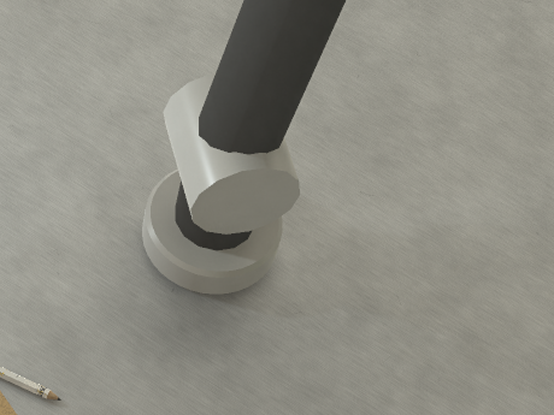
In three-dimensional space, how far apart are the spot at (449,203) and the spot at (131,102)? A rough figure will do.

about 1 foot

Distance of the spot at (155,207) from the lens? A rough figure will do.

about 5 feet

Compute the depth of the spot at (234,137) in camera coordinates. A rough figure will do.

about 5 feet

